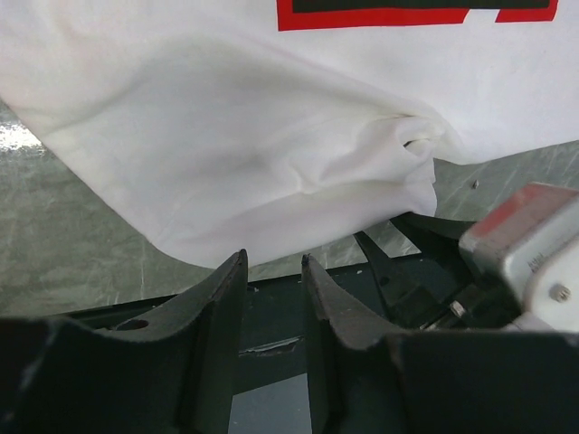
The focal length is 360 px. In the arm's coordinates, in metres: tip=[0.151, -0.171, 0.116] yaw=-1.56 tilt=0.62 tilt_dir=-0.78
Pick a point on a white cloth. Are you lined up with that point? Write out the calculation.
White cloth: pixel (230, 133)
Spot straight below the gripper: (207, 181)
Gap right in the picture: about 0.017 m
Gap up in the picture: about 0.030 m
Picture right, in the arm's axes = (cos(yaw), sin(yaw)) = (cos(-1.56), sin(-1.56)) = (0.011, -1.000)
Picture up, in the arm's axes = (-sin(yaw), cos(yaw)) = (1.000, 0.011)
Move = gap right * picture right + gap up * picture up = 0.017 * (0.011, -1.000) + 0.030 * (1.000, 0.011) = (0.030, -0.017) m
New position = tip + move = (0.151, -0.171) + (0.030, -0.017) = (0.181, -0.188) m
Distance to move = sqrt(0.030^2 + (-0.017)^2) = 0.034 m
Lined up (within 0.02 m)? 0.034 >= 0.02, so no
